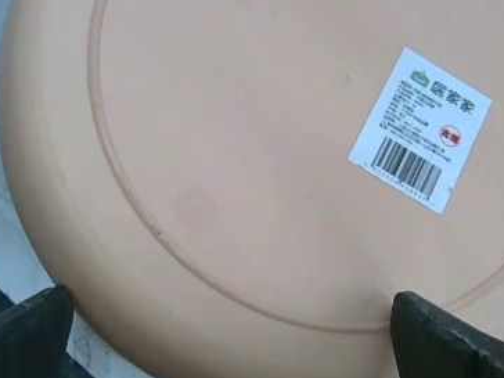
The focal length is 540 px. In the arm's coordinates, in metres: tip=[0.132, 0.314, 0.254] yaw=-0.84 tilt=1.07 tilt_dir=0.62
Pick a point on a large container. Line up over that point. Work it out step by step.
Large container: at (281, 115)
Spot straight below the gripper: (229, 307)
Offset right in the picture ≈ 0.015 m
Offset up in the picture ≈ 0.055 m
Picture right, in the arm's axes = (cos(yaw), sin(yaw)) = (cos(-0.84), sin(-0.84)) = (0.667, -0.745)
Picture up, in the arm's axes = (-sin(yaw), cos(yaw)) = (0.745, 0.667)
Move = offset right · picture right + offset up · picture up = 0.015 · (0.667, -0.745) + 0.055 · (0.745, 0.667) = (0.051, 0.026) m
New position = tip + move = (0.132, 0.314) + (0.051, 0.026) = (0.183, 0.340) m
Length of the move = √(0.051² + 0.026²) = 0.057 m
Already lined up (within 0.02 m)? 0.057 ≥ 0.02, so no
